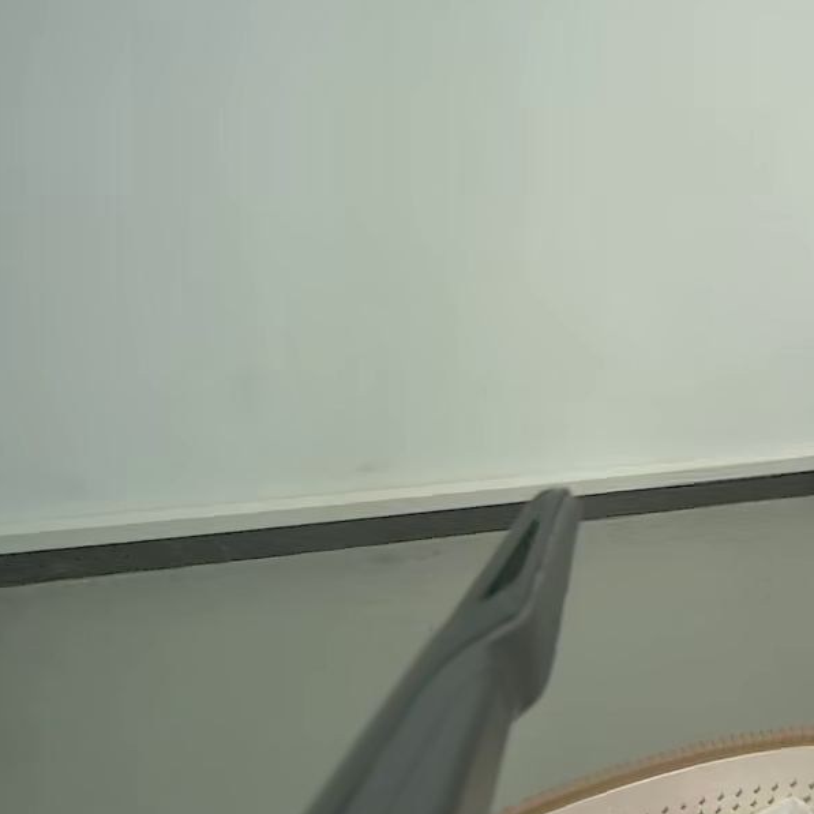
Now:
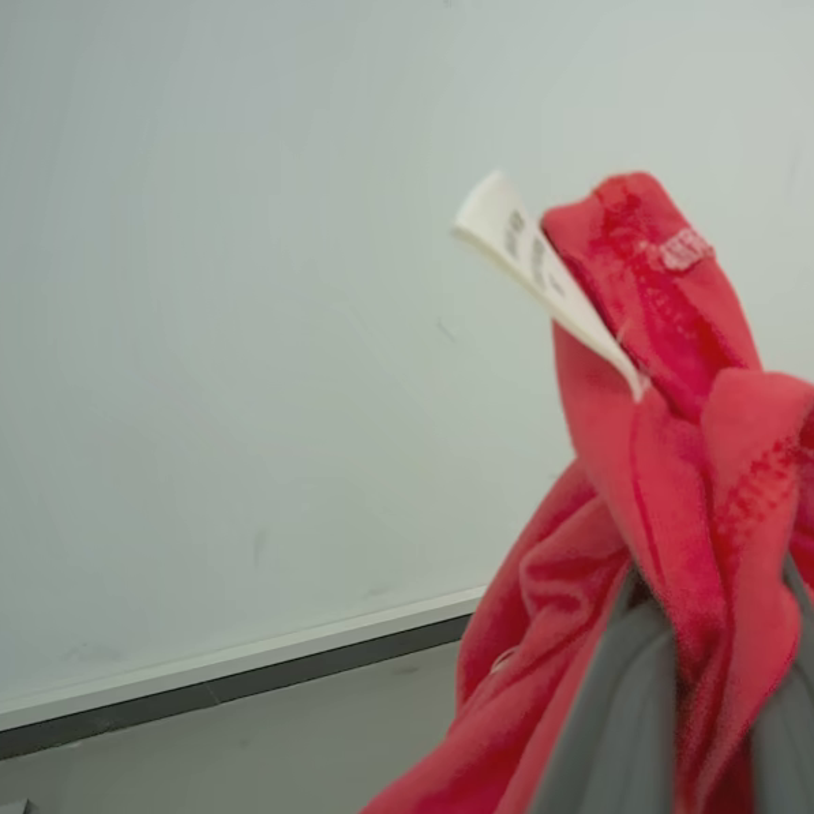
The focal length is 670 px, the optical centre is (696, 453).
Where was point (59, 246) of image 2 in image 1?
[67, 1]
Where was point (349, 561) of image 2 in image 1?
[343, 428]
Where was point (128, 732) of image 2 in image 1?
[84, 582]
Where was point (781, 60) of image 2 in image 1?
out of view
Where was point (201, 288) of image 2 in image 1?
[218, 78]
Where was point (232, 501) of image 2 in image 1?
[224, 337]
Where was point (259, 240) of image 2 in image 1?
[290, 32]
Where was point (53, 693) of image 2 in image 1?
[8, 526]
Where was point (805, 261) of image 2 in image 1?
out of view
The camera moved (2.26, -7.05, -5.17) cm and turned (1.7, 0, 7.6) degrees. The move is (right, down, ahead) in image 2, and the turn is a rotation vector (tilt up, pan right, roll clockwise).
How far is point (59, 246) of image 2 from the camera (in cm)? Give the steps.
In image 1: (67, 1)
Lens distortion: too large to triangulate
Depth by eye ≈ 44.8 cm
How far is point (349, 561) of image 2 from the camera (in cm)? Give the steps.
In image 1: (343, 428)
Lens distortion: small
Corrected for the turn = (343, 428) rotated by (-1.7, 0, -7.6) degrees = (344, 495)
Disparity in y = 495 - 561 = -66 px
Pixels from centre = 495 - 453 = 42 px
Depth = (focal length · move down - pixels from centre · move ahead) / disparity = (670 · (-7.05) - 42 · (-5.17)) / (-66) = (-4723.5 - (-217.14)) / (-66) = -4506.36 / (-66) = 68.3 cm
